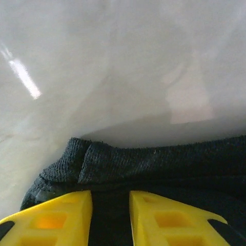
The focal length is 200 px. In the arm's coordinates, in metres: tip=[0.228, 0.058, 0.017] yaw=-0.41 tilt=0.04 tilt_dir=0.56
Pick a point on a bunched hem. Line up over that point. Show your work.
Bunched hem: at (162, 159)
Spot straight below the gripper: (110, 199)
Offset right in the image ≈ 0.021 m
Offset up in the image ≈ 0.024 m
Image right, in the arm's axes = (cos(yaw), sin(yaw)) = (cos(-0.41), sin(-0.41)) = (0.917, -0.399)
Image up, in the arm's axes = (-sin(yaw), cos(yaw)) = (0.399, 0.917)
Move = offset right × image right + offset up × image up = 0.021 × (0.917, -0.399) + 0.024 × (0.399, 0.917) = (0.029, 0.014) m
Goal = tip + move = (0.228, 0.058) + (0.029, 0.014) = (0.257, 0.072) m
Distance to move = √(0.029² + 0.014²) = 0.032 m
Already lined up (within 0.02 m)? 0.032 ≥ 0.02, so no
